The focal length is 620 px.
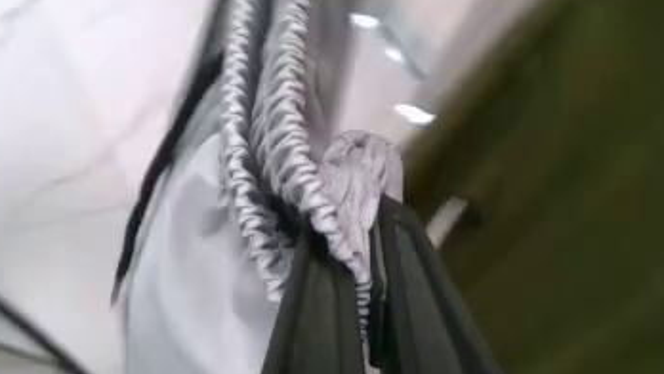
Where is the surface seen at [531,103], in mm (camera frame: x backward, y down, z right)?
(-500, -65, 157)

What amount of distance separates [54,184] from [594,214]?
40.60 inches

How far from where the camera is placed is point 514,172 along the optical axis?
0.544 m

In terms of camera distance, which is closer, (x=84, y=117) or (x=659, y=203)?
(x=659, y=203)

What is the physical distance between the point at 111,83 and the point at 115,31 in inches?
6.97

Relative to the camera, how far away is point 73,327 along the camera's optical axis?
3.518ft

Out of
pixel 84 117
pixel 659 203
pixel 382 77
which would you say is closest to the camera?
pixel 659 203

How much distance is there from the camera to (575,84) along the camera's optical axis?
48.4cm

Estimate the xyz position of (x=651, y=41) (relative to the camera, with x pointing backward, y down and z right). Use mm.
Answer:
(-462, -105, 230)

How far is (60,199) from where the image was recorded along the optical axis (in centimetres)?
120.4

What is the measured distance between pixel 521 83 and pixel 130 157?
101.3 cm

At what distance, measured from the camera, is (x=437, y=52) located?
174.3cm

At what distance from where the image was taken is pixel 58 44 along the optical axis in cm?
144.1

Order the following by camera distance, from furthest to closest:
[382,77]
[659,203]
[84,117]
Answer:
[382,77]
[84,117]
[659,203]

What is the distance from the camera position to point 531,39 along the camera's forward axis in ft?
1.506

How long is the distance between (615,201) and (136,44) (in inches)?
50.13

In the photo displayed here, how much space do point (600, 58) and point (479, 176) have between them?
0.135 meters

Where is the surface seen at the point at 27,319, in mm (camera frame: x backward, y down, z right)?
(-1067, 237, -546)

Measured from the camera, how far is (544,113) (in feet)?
1.651

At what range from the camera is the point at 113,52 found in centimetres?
148.6

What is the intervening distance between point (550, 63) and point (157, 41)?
1268mm
